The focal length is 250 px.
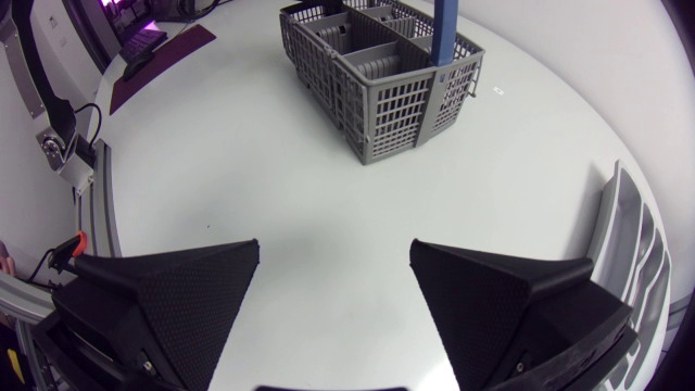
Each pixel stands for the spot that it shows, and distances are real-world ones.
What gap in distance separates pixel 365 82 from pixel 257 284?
8.02 inches

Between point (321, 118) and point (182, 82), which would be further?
point (182, 82)

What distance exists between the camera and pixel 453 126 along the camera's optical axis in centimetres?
29.5

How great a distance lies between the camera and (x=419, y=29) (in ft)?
0.829

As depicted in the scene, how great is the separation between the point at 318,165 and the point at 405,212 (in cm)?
10.8

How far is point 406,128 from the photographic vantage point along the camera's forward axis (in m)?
0.241

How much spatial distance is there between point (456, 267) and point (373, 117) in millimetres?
163

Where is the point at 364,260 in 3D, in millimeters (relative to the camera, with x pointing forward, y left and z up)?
(221, -25, -72)

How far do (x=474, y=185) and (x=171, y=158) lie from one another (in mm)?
407

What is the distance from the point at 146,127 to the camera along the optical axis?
35.3 cm

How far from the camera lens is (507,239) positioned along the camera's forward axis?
0.705 ft

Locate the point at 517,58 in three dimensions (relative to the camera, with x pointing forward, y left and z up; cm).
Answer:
(39.1, -40.3, 28.0)

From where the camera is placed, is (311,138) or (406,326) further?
(311,138)

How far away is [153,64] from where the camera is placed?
1.629 feet

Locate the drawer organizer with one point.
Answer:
(636, 244)

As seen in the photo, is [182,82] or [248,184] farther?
[182,82]

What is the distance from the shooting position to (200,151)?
0.999 ft

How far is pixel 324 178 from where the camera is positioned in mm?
268
